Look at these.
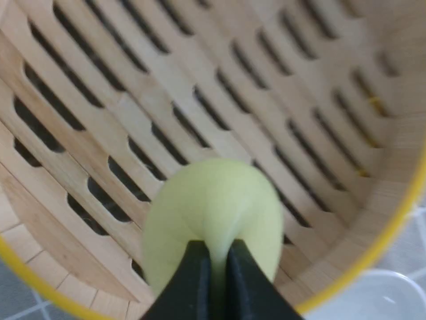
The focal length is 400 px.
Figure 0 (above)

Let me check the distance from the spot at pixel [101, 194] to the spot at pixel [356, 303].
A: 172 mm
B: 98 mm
A
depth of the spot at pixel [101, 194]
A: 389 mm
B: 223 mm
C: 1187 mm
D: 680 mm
B
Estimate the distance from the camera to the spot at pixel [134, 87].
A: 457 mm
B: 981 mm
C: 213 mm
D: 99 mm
C
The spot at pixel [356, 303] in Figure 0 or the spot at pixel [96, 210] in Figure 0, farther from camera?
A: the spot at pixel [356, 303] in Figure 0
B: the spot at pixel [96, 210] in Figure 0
A
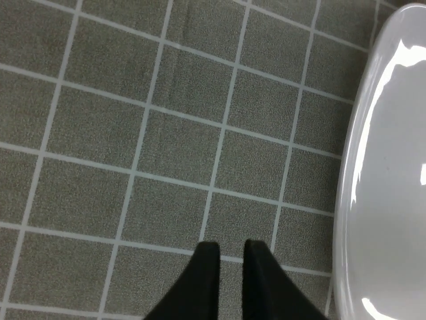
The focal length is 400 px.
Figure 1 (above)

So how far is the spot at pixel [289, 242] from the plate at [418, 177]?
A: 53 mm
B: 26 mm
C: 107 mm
C
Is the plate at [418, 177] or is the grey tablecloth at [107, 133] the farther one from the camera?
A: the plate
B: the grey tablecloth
A
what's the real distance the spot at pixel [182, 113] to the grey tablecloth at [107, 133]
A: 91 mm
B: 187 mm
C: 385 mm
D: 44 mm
D
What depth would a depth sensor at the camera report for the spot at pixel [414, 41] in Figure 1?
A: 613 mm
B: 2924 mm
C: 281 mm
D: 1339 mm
C
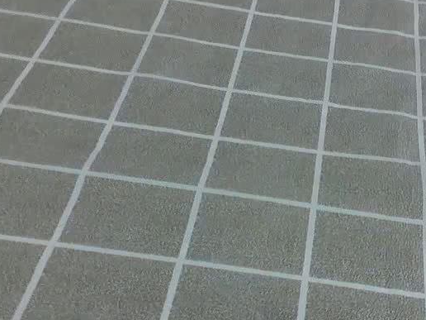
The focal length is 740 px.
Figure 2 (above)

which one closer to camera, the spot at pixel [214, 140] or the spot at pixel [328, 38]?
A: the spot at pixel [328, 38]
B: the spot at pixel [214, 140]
B
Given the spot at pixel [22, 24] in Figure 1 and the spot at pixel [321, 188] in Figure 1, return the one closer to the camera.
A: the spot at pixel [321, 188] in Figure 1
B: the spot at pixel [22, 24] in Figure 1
B
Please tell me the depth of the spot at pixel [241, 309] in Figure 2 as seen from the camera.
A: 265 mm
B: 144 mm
A
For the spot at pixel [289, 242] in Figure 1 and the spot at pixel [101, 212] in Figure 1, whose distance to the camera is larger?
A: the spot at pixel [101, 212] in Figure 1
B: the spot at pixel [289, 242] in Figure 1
B
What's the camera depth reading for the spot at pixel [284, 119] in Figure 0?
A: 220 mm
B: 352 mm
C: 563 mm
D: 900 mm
A
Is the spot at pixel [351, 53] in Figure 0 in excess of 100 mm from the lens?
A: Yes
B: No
A
